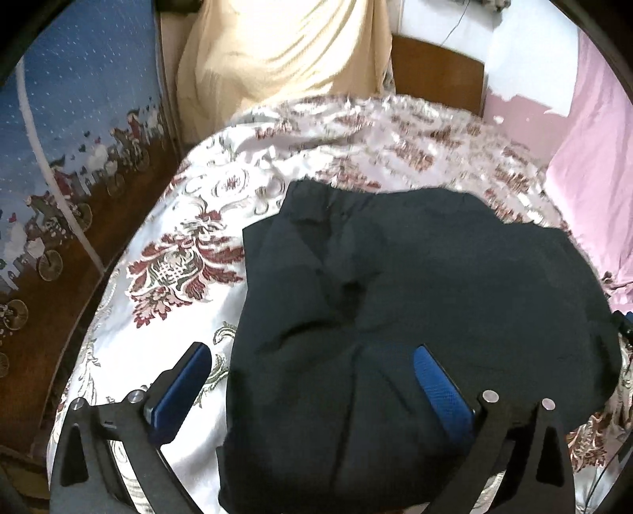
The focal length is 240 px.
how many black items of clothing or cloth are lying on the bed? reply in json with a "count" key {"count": 1}
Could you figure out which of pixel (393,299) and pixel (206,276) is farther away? pixel (206,276)
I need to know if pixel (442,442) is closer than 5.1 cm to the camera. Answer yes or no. no
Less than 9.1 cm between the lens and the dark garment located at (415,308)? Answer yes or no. no
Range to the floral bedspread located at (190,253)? 25.5 cm
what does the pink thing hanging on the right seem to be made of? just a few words thin pink fabric
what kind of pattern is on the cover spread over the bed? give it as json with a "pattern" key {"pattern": "floral"}
